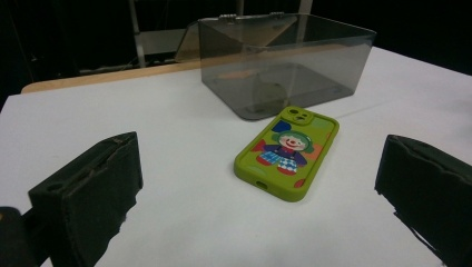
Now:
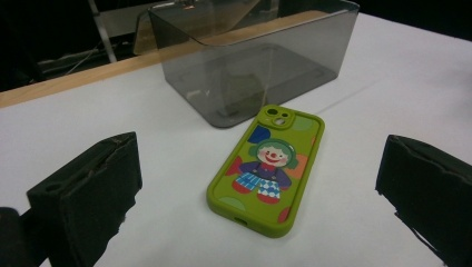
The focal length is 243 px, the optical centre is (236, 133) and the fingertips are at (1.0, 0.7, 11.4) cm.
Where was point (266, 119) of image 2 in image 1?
[288, 116]
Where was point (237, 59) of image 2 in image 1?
[266, 71]
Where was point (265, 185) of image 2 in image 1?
[284, 161]
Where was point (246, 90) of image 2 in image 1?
[273, 94]
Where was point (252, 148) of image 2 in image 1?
[274, 135]
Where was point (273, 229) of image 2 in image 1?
[289, 192]
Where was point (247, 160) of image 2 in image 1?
[270, 143]
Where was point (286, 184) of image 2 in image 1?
[302, 163]
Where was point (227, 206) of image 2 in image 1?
[251, 171]
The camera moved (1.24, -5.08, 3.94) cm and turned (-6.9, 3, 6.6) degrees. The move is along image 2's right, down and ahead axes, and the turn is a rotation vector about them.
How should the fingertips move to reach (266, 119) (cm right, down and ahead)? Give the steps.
In image 1: (288, 116)
Lens distortion: small
Without the rotation = (288, 116) rotated by (6.9, -3, -6.6) degrees = (272, 81)
Parallax in y = 81 - 119 = -38 px
Pixels from centre = 81 - 133 = -52 px
Depth = (focal length * move down - pixels from centre * move ahead) / parallax = (243 * (-5.08) - (-52) * 3.94) / (-38) = (-1234.44 - (-204.88)) / (-38) = -1029.56 / (-38) = 27.1 cm
Right of the camera = (x - centre x) * depth / focal length = (266 - 236) * 27.1 / 243 = 3.3 cm
Down from the camera = (y - centre y) * depth / focal length = (119 - 133) * 27.1 / 243 = -1.6 cm
From the fingertips = (right, down, depth) - fingertips = (3.3, -1.6, 27.1) - (1.0, 0.7, 11.4) = (2.3, -2.3, 15.7) cm
Would the fingertips close on that exact spot? no
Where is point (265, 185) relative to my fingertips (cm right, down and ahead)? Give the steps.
In image 1: (284, 161)
Lens distortion: small
Without the rotation = (284, 161) rotated by (6.9, -3, -6.6) degrees = (272, 127)
Parallax in y = 127 - 185 = -58 px
Pixels from centre = 127 - 133 = -6 px
Depth = (focal length * move down - pixels from centre * move ahead) / parallax = (243 * (-5.08) - (-6) * 3.94) / (-58) = (-1234.44 - (-23.64)) / (-58) = -1210.8 / (-58) = 20.9 cm
Right of the camera = (x - centre x) * depth / focal length = (265 - 236) * 20.9 / 243 = 2.5 cm
Down from the camera = (y - centre y) * depth / focal length = (185 - 133) * 20.9 / 243 = 4.5 cm
From the fingertips = (right, down, depth) - fingertips = (2.5, 4.5, 20.9) - (1.0, 0.7, 11.4) = (1.5, 3.8, 9.5) cm
Would the fingertips close on that exact spot? no
